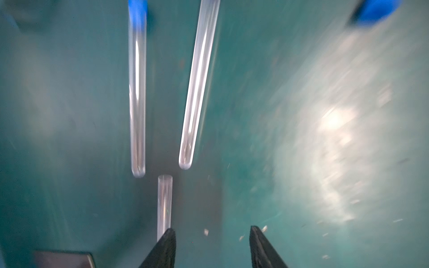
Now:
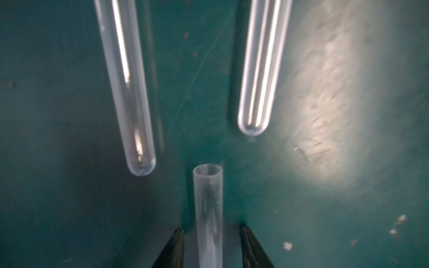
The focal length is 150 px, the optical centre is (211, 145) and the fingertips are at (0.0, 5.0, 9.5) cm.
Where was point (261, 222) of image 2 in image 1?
[191, 214]
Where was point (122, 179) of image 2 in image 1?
[130, 178]
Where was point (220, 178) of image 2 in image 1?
[171, 182]
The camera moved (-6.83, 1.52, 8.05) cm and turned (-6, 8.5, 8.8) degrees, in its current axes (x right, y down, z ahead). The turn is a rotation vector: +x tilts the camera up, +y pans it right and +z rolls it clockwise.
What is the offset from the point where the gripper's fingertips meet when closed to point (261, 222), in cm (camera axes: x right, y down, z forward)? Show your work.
Match in image 1: (191, 214)
Lens distortion: small
With the camera's turn undone = (191, 214) rotated by (6, -8.5, -8.8) degrees = (179, 201)
Shift in x = 179 - 261 = -82 px
Pixels from centre = 179 - 211 = -32 px
Depth = (focal length * move right - pixels from centre * move ahead) / shift = (150 * (-6.83) - (-32) * 8.05) / (-82) = (-1024.5 - (-257.6)) / (-82) = -766.9 / (-82) = 9.4 cm
Right of the camera ≈ 3.1 cm
Down from the camera ≈ 4.5 cm
Offset = (right, down, depth) - fingertips = (3.1, 4.5, 9.4) - (0.0, 5.0, 9.5) = (3.1, -0.5, -0.1) cm
If I closed now, would that point be between the fingertips? maybe
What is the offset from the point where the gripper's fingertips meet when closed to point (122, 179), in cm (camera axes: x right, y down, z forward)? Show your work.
Match in image 1: (130, 178)
Lens distortion: small, but non-square pixels can throw off triangulation
Depth by eye ≈ 9.0 cm
Right of the camera = (x - centre x) * depth / focal length = (122 - 211) * 9.0 / 150 = -5.3 cm
Down from the camera = (y - centre y) * depth / focal length = (179 - 145) * 9.0 / 150 = 2.0 cm
Offset = (right, down, depth) - fingertips = (-5.3, 2.0, 9.0) - (0.0, 5.0, 9.5) = (-5.3, -3.0, -0.5) cm
If I closed now, would that point be between the fingertips? no
